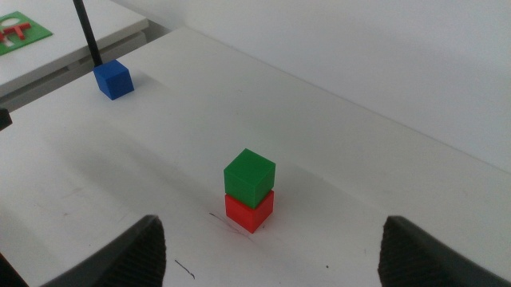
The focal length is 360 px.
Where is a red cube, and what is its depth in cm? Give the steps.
Location: (249, 218)
Opposite edges: (227, 215), (272, 211)
Size in pixels = √((272 - 227)² + (215 - 211)²) = 45 px
True size ≈ 6.6 cm
Depth = focal length · true size / size in pixels = 360 · 6.6 / 45 = 52.8 cm
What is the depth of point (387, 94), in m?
0.674
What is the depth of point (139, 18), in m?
0.973
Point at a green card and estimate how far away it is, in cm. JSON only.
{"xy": [36, 33], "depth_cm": 87.7}
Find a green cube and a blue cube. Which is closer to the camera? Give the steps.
Green cube: at (249, 174), depth ≈ 45.1 cm
Blue cube: at (110, 72), depth ≈ 70.2 cm
Depths: 45.1 < 70.2
Answer: green cube
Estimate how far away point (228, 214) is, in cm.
52.7
